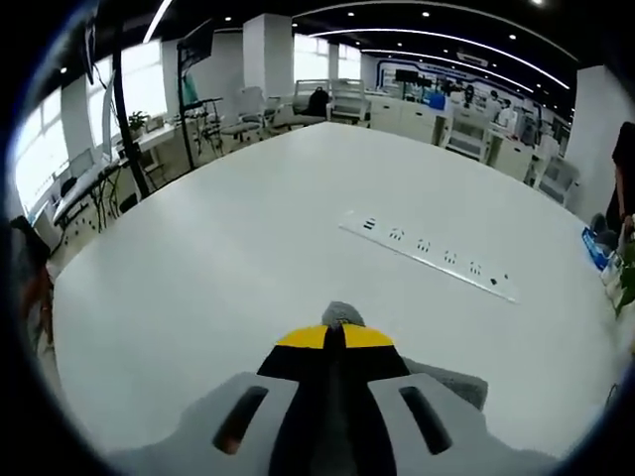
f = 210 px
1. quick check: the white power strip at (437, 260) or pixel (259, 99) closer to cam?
The white power strip at (437, 260), by the look of it.
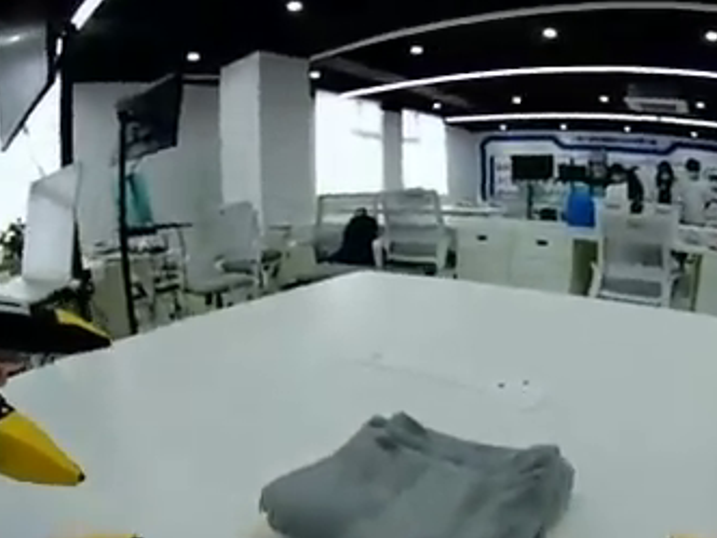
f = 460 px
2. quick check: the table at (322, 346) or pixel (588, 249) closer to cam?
The table at (322, 346), by the look of it.
